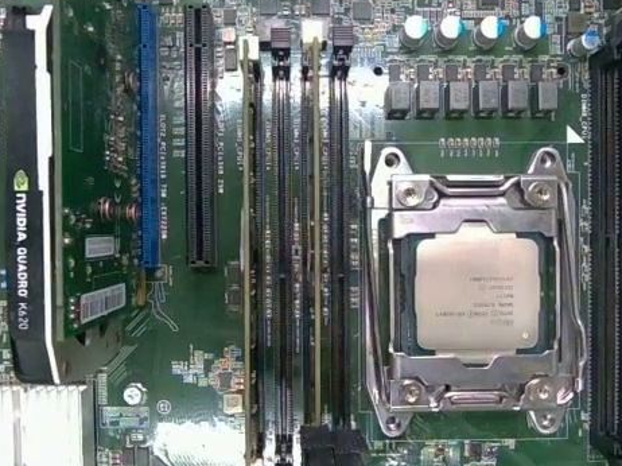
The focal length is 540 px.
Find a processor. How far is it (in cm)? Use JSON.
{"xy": [461, 294], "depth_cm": 18.4}
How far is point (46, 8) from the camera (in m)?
0.124
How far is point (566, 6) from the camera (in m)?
0.190
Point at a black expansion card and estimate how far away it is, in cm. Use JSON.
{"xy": [28, 186], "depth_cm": 12.1}
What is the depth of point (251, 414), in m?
0.163
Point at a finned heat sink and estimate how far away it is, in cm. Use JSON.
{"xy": [20, 446], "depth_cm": 18.1}
